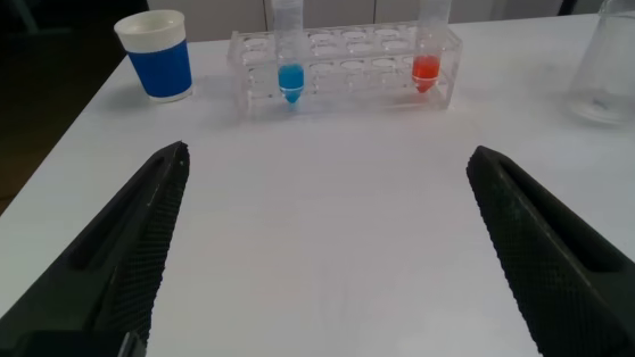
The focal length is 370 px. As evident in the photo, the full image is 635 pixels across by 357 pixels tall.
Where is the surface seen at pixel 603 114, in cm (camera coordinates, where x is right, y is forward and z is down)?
(29.0, 38.8, -6.6)

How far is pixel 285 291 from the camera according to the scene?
25.1 cm

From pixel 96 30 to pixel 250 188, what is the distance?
10.848 ft

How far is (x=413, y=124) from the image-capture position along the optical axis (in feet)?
1.298

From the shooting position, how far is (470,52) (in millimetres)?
519

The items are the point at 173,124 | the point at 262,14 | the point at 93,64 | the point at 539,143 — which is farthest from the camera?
the point at 93,64

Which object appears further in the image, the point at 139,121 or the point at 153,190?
the point at 139,121

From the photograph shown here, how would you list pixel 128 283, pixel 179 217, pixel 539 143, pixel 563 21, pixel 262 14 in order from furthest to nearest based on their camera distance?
pixel 262 14 → pixel 563 21 → pixel 539 143 → pixel 179 217 → pixel 128 283

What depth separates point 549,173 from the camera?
1.098ft

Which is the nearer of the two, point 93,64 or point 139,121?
point 139,121

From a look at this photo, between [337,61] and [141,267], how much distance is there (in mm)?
338

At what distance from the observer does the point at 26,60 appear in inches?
97.18

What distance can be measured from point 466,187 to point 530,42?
0.342 metres

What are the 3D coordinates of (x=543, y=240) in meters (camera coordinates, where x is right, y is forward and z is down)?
(0.050, 0.085, 0.014)

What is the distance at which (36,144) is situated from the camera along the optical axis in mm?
1733

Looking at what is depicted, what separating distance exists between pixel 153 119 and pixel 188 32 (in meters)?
0.897

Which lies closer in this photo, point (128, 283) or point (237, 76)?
point (128, 283)

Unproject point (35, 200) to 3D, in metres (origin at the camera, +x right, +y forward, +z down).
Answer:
(-0.259, 0.320, 0.021)

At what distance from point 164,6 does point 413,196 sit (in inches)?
43.12

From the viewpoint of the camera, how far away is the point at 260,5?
50.91 inches

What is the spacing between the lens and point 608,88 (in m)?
0.374

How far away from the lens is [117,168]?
1.154ft

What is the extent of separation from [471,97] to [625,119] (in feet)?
0.471
